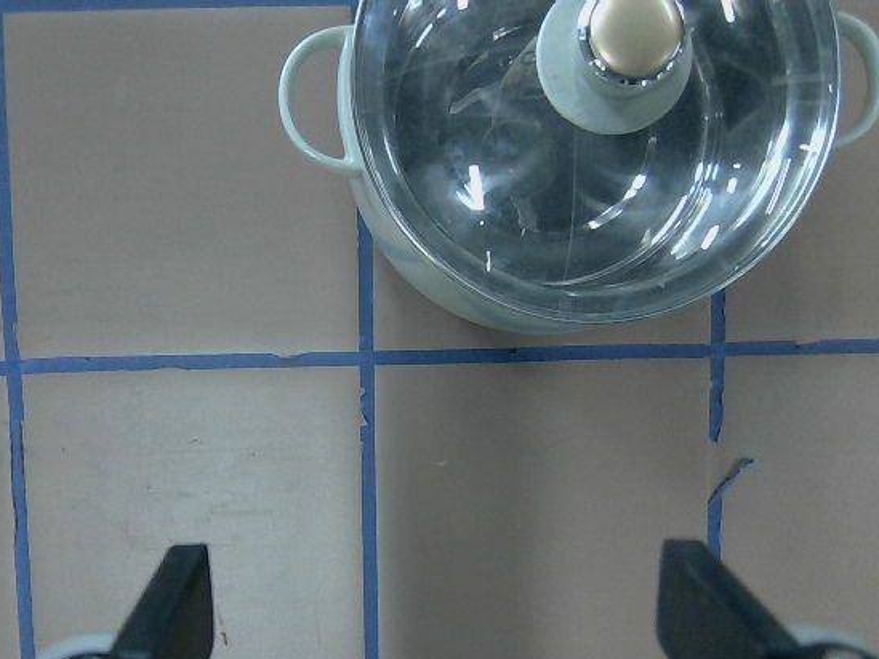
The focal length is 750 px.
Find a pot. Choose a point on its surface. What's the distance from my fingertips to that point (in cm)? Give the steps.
Where the fingertips would meet: pixel (433, 562), depth ≈ 15.9 cm
Pot: pixel (564, 163), depth ≈ 39.9 cm
Ahead = object depth − fingertip depth = 39.9 − 15.9 = 24.0 cm
Right of the fingertips ≈ 8.7 cm
Down from the fingertips ≈ -15.5 cm
Straight-line distance = √(ahead² + right² + down²) = √(24.0² + 8.7² + (-15.5)²) = 29.9 cm
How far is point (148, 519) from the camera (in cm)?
50.8
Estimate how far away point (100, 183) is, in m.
0.490
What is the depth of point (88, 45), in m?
0.483
